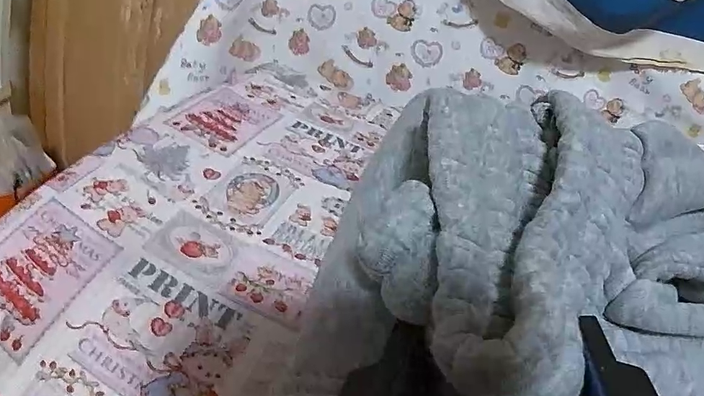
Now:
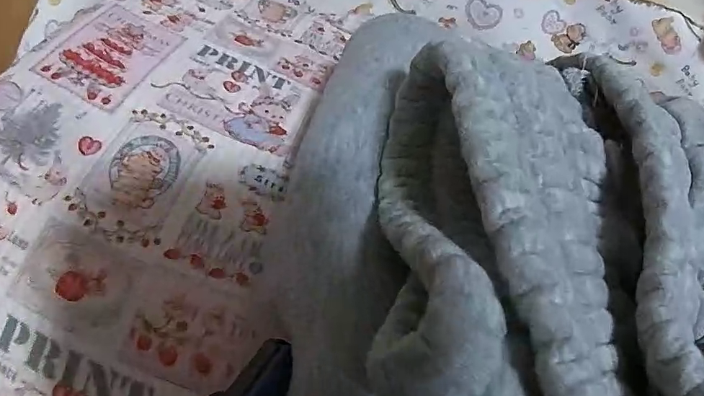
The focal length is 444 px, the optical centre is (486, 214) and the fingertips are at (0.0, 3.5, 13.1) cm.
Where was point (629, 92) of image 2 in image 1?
[565, 111]
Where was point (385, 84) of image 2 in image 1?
[413, 132]
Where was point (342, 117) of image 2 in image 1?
[390, 152]
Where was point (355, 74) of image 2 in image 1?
[399, 131]
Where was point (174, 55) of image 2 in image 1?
[274, 125]
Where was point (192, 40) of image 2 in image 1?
[287, 117]
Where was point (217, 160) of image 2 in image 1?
[307, 192]
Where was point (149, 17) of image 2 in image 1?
[252, 99]
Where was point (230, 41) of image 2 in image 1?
[317, 119]
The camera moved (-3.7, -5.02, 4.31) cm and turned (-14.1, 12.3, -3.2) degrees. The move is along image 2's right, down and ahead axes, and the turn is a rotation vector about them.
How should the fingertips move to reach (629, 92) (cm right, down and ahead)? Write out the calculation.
Same point in image 1: (565, 111)
Lens distortion: small
Corrected for the turn = (565, 111) rotated by (14.1, -12.3, 3.2) degrees = (480, -9)
Parallax in x = 480 - 629 = -149 px
Pixels from centre = 480 - 486 = -6 px
Depth = (focal length * move right - pixels from centre * move ahead) / parallax = (444 * (-3.7) - (-6) * 4.31) / (-149) = (-1642.8 - (-25.86)) / (-149) = -1616.94 / (-149) = 10.9 cm
Right of the camera: about 3.7 cm
Down from the camera: about -3.2 cm
From the fingertips = (right, down, depth) - fingertips = (3.7, -3.2, 10.9) - (0.0, 3.5, 13.1) = (3.7, -6.7, -2.2) cm
Would the fingertips close on that exact spot? no
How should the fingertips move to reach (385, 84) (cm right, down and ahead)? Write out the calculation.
Same point in image 1: (413, 132)
Lens distortion: small
Corrected for the turn = (413, 132) rotated by (14.1, -12.3, 3.2) degrees = (307, -7)
Parallax in y = -7 - 84 = -91 px
Pixels from centre = -7 - 214 = -221 px
Depth = (focal length * move down - pixels from centre * move ahead) / parallax = (444 * (-5.02) - (-221) * 4.31) / (-91) = (-2228.88 - (-952.51)) / (-91) = -1276.37 / (-91) = 14.0 cm
Right of the camera: about -3.4 cm
Down from the camera: about -4.4 cm
From the fingertips = (right, down, depth) - fingertips = (-3.4, -4.4, 14.0) - (0.0, 3.5, 13.1) = (-3.4, -7.9, 0.9) cm
Would the fingertips close on that exact spot? no
